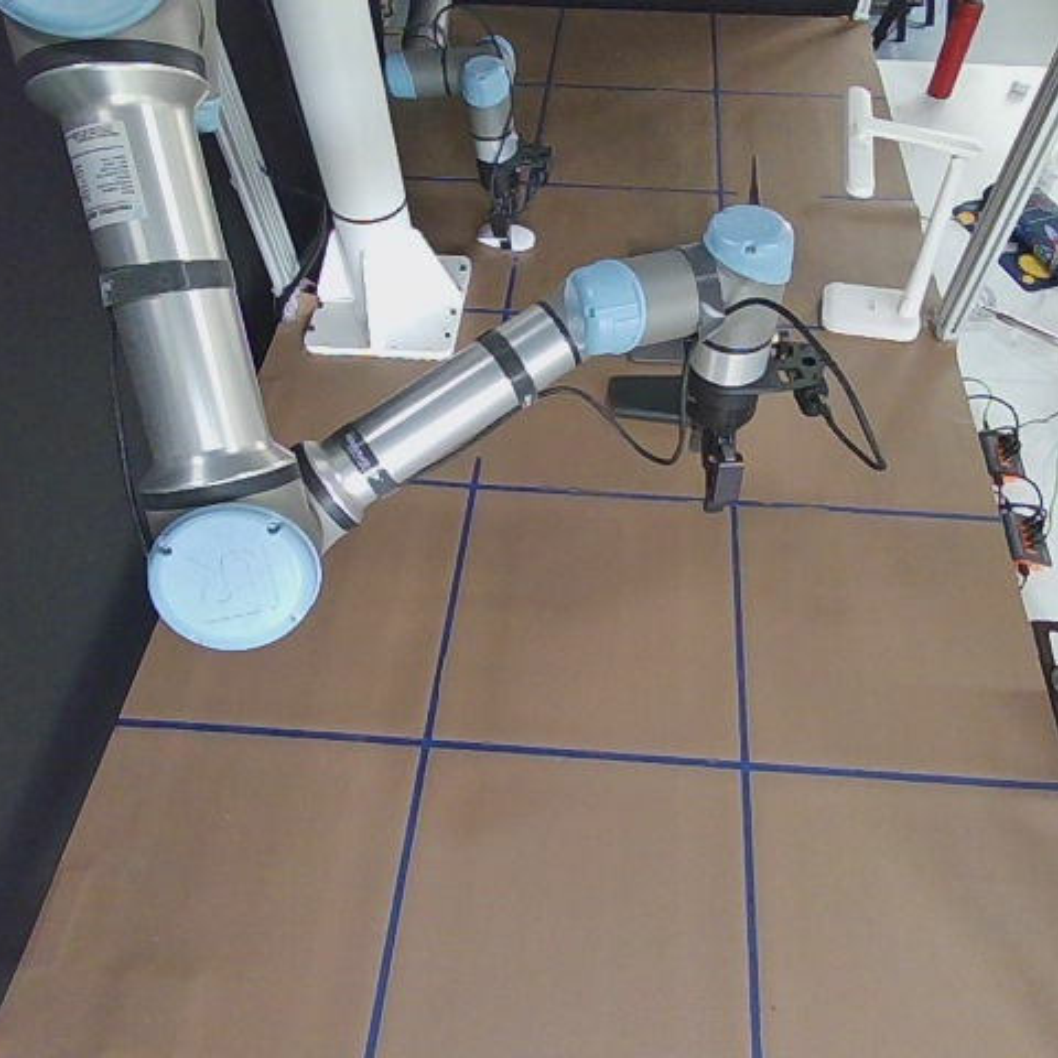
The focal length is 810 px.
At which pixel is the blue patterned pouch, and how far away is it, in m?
(1048, 243), 1.716 m
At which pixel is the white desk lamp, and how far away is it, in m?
(876, 311), 1.448 m
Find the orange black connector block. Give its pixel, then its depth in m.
(1021, 503), 1.343 m
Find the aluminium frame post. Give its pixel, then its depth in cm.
(948, 322), 140.9 cm
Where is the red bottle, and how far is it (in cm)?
(959, 34), 200.7 cm
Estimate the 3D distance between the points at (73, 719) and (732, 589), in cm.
92.7
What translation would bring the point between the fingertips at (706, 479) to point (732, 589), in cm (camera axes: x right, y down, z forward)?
7.2, 14.6, 22.1
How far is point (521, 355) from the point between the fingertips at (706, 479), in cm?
27.7
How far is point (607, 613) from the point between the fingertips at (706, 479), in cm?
28.5
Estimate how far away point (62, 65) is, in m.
0.514
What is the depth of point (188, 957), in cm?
88.7
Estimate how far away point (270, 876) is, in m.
0.933
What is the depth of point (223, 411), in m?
0.594
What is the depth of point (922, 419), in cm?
133.2
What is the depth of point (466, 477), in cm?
126.5
